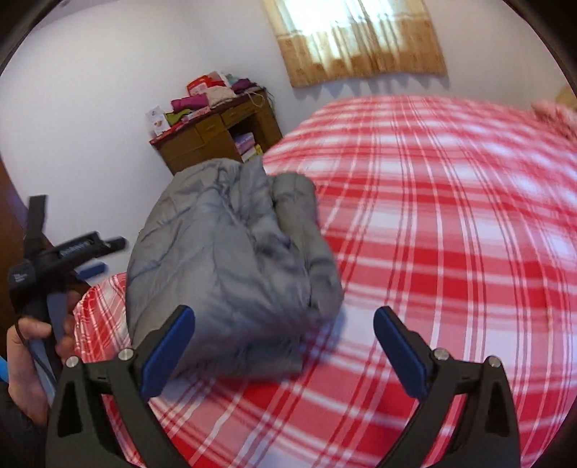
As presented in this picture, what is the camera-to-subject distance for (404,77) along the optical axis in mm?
1258

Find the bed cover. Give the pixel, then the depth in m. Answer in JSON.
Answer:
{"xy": [451, 234], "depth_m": 0.199}

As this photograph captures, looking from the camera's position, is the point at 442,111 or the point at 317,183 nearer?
the point at 317,183

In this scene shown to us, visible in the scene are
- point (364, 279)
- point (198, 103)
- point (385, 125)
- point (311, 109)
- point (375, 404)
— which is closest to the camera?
point (375, 404)

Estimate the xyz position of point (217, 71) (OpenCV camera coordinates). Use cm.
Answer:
(-64.2, -174.5, 164.6)

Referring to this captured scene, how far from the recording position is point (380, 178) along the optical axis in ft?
1.054

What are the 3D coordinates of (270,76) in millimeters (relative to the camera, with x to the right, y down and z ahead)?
(-106, -1688, 1736)

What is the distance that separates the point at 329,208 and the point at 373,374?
0.737 ft

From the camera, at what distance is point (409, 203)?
10.19 inches

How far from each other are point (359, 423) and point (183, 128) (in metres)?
1.685

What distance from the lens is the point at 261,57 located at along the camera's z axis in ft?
5.215

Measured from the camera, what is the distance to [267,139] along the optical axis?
1.971 meters

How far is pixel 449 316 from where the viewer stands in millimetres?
143

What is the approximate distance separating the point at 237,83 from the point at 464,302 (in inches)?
92.54

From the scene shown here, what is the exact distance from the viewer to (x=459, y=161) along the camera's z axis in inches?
11.29

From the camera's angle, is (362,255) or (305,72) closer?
(362,255)

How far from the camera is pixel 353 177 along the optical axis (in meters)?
0.347

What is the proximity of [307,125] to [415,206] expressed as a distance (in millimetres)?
597
